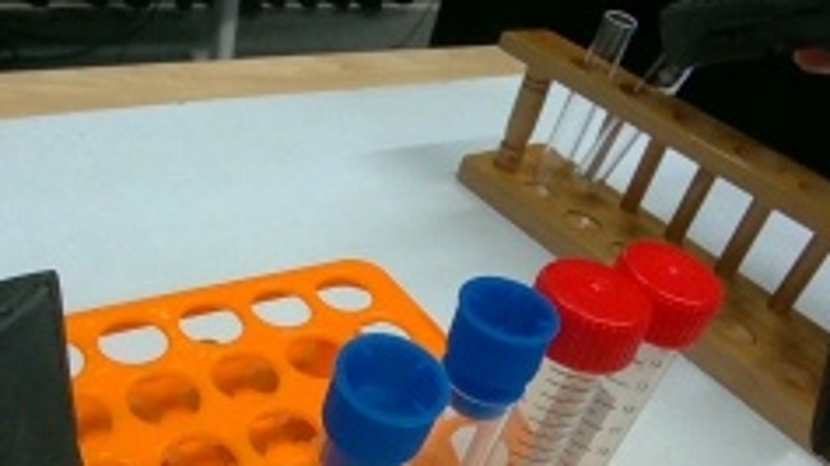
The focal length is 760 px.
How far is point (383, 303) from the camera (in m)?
0.240
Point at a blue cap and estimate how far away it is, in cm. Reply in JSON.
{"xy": [390, 387], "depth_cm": 10.7}
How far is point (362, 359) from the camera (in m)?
0.106
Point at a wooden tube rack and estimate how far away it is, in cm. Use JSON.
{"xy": [761, 352], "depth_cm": 32.5}
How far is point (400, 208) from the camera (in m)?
0.388
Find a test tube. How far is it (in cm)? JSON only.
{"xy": [502, 331], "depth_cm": 11.9}
